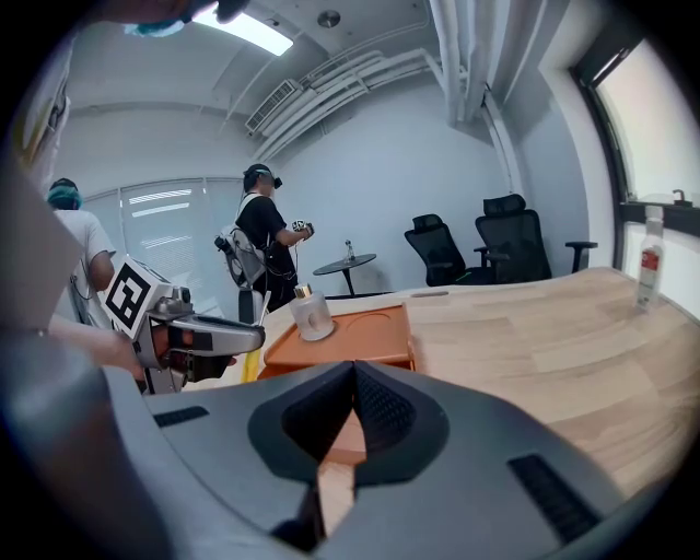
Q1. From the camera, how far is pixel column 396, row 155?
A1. 1.653 meters.

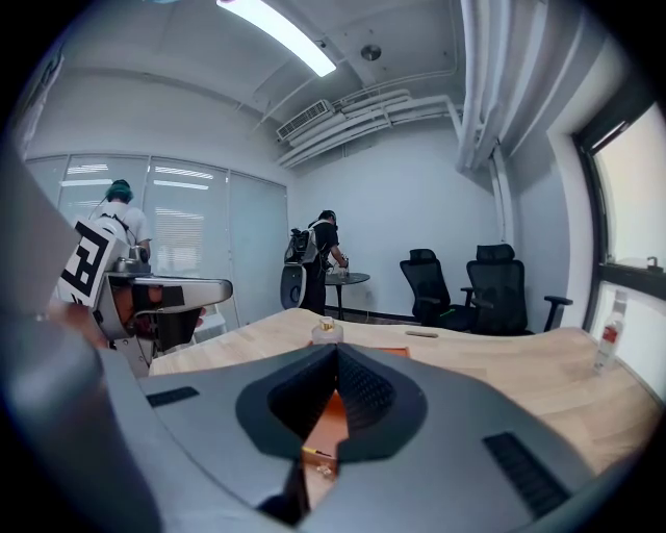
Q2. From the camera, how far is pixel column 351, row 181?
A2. 2.220 meters.

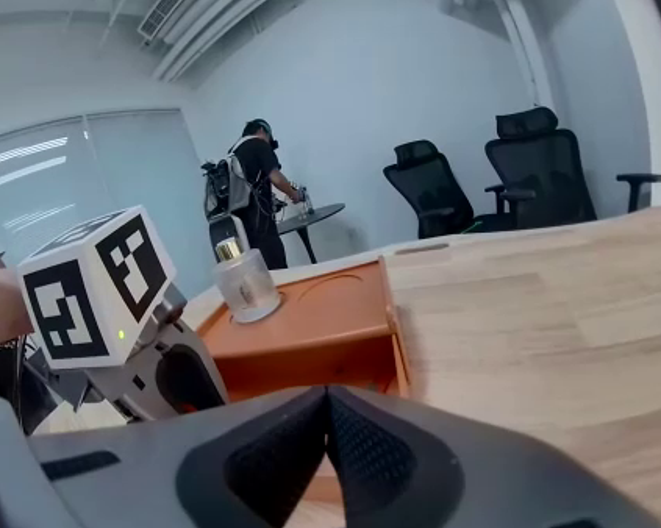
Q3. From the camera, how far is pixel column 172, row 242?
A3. 1.983 meters.

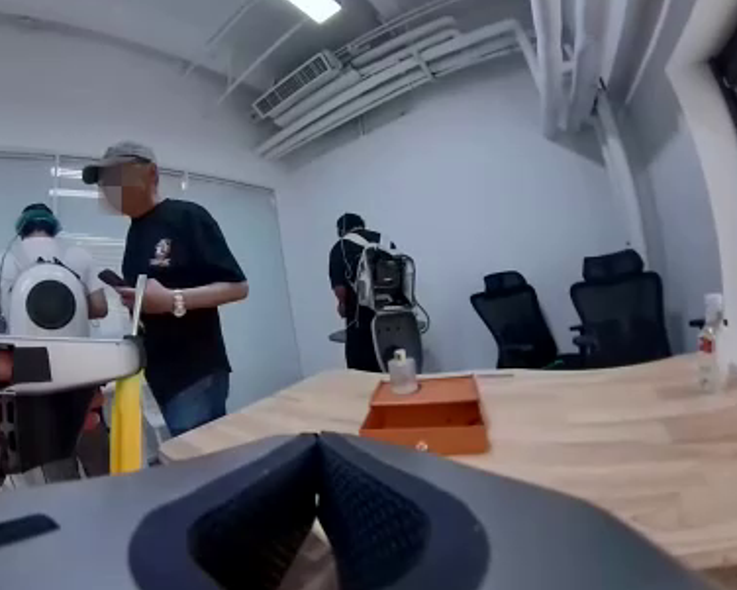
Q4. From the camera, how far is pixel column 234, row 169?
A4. 2.597 meters.

